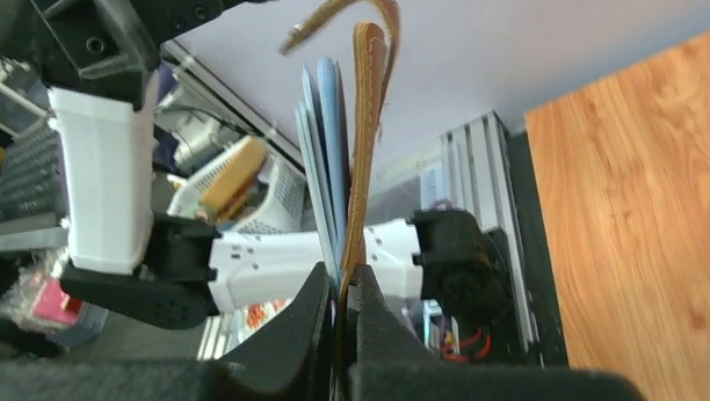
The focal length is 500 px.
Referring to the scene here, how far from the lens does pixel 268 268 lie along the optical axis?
45.5 centimetres

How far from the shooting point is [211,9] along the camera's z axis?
0.204 m

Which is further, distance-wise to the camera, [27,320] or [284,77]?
[27,320]

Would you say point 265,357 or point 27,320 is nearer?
point 265,357

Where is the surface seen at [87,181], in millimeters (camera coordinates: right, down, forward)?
(-192, -14, 361)

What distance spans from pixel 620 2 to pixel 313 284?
0.627 metres

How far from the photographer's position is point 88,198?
373 mm

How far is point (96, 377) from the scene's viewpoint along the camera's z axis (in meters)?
0.033

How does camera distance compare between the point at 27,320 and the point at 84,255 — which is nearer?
the point at 84,255

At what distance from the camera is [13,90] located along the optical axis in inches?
142.89

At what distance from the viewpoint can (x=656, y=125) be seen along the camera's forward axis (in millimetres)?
552

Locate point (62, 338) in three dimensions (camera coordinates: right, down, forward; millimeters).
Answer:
(-1936, 919, 3309)

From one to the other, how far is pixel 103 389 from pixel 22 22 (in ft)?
2.164

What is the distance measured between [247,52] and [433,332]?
0.440 m

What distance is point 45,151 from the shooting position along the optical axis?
2.085 ft

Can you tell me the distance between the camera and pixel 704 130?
1.677 feet

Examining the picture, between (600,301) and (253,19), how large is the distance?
1.723 ft
